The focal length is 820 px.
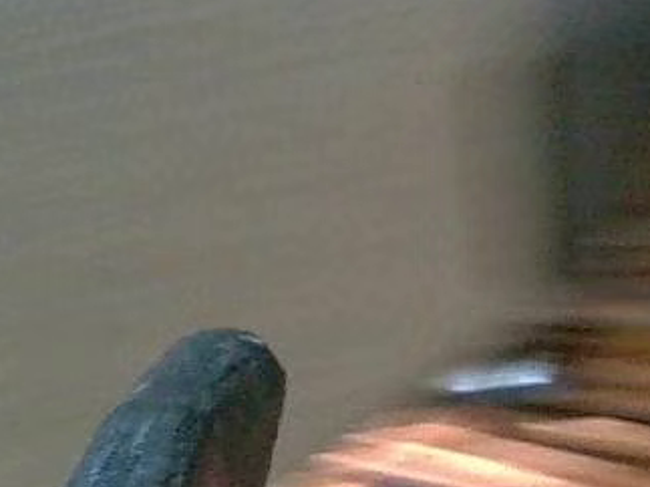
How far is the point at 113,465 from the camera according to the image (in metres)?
0.069

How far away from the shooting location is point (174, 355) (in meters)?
0.092

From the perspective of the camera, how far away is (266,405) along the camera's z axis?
95 mm

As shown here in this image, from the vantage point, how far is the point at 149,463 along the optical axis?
0.068 meters
